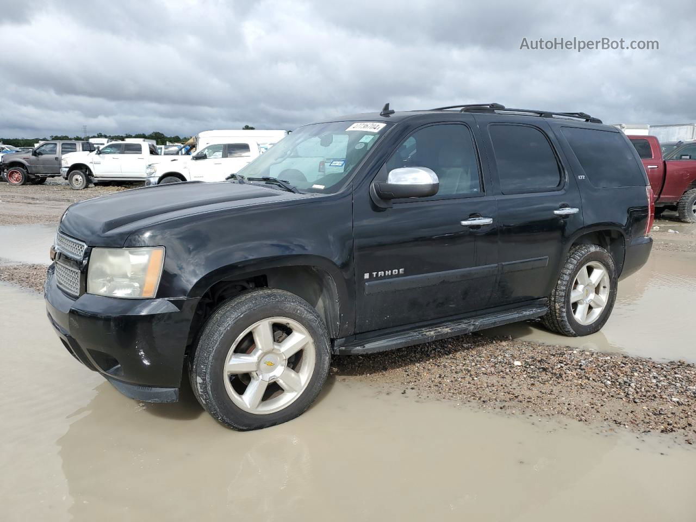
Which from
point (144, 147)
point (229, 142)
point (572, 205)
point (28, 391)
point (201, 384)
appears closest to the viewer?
point (201, 384)

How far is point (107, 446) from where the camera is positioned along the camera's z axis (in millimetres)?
3002

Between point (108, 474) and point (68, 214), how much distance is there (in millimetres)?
1614

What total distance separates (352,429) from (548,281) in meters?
2.11

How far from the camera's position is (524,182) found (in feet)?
13.7

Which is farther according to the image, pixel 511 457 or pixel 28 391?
pixel 28 391

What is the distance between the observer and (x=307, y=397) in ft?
10.7

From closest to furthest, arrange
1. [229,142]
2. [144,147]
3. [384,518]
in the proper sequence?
[384,518] < [229,142] < [144,147]

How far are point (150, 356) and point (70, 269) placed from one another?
765 mm

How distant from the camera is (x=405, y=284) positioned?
353cm

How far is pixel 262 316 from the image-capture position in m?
3.00

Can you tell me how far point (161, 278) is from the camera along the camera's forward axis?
278 cm

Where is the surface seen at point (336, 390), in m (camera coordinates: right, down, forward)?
(-0.07, 0.86, 3.72)

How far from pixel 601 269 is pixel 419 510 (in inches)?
120

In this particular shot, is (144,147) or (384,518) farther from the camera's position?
(144,147)

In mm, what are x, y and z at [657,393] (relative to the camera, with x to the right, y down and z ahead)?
(2011, 860, 3643)

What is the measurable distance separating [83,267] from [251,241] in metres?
0.88

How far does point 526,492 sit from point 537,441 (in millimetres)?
484

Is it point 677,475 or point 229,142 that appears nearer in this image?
point 677,475

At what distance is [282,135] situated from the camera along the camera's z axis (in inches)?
729

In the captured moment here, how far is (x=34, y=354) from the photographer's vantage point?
165 inches

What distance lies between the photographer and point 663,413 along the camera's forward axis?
3373mm

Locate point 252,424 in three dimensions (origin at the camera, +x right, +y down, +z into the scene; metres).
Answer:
(-0.53, 0.90, 3.09)
